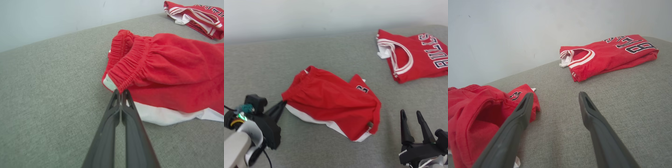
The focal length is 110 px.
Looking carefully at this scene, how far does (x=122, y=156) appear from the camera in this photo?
12.6 centimetres

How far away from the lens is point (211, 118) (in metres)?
0.15

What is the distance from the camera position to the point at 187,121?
0.501 ft

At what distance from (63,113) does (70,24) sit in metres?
0.35

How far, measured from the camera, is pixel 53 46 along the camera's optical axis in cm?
23.9

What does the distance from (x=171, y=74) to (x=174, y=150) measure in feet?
0.32

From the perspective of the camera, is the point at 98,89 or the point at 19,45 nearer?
the point at 98,89

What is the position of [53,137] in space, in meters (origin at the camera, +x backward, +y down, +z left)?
(-0.134, 0.061, 0.067)

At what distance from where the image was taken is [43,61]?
0.21m

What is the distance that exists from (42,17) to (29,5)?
43 mm

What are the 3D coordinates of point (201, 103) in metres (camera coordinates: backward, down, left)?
(-0.123, 0.023, -0.103)

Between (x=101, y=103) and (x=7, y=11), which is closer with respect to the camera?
(x=101, y=103)

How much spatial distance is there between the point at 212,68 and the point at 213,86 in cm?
2.3

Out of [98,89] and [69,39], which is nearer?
[98,89]

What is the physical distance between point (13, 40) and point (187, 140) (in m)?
0.49

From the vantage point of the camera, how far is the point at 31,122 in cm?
14.3

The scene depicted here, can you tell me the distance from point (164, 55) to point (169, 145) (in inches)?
4.35

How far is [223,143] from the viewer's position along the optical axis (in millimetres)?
141

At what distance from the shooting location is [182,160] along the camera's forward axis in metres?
0.13

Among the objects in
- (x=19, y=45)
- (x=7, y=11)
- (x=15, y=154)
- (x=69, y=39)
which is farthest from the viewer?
(x=19, y=45)

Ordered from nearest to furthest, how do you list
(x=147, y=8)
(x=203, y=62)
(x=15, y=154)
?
(x=203, y=62), (x=15, y=154), (x=147, y=8)

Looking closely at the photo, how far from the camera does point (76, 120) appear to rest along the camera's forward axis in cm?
14.5

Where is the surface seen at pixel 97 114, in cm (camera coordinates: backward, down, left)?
(-15.0, 4.0, 1.9)
